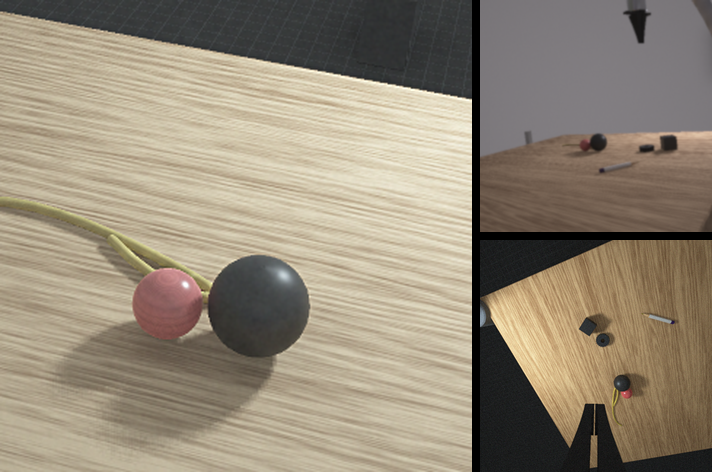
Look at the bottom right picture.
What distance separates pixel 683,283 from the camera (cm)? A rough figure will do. 35 cm.
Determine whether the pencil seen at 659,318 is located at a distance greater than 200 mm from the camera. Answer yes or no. Yes.
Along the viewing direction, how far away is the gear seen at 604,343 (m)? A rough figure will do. 0.40 m.
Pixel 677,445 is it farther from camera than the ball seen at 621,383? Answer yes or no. Yes.
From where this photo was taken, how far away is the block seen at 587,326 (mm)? 362 mm.
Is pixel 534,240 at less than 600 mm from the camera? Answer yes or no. No.
